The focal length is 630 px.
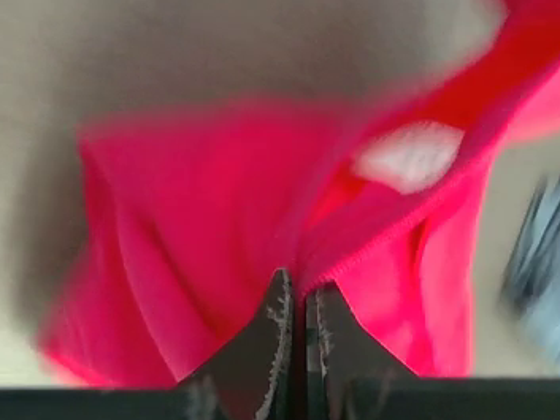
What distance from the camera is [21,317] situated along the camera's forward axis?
0.29 metres

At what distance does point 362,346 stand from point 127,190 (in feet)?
0.62

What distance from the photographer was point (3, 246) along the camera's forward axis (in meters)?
0.28

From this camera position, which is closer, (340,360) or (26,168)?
(340,360)

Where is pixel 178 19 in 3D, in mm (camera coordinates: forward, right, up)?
(307, -49, 93)

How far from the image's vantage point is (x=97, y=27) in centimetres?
28.6

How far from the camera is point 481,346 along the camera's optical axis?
54.3 centimetres

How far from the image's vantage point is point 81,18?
0.28 metres

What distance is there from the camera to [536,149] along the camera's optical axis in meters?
0.53

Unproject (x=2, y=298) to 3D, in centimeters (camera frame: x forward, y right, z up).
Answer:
(28.7, -12.5, -4.0)

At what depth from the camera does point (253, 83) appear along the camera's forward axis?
341 millimetres

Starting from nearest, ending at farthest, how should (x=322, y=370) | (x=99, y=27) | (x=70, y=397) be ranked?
1. (x=70, y=397)
2. (x=322, y=370)
3. (x=99, y=27)

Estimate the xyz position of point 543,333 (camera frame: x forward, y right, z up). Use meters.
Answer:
(0.545, 0.237, -0.112)

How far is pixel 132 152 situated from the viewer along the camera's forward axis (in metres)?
0.28

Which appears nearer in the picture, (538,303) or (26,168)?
(26,168)

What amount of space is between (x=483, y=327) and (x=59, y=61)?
1.358ft

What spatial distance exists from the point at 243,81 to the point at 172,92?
1.67 inches

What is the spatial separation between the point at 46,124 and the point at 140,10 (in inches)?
2.69

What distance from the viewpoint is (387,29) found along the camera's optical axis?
39.1cm

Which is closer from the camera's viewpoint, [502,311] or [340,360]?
[340,360]

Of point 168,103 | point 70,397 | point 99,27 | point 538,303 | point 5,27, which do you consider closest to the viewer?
point 70,397

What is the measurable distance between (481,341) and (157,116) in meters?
0.37

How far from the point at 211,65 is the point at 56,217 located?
108 millimetres
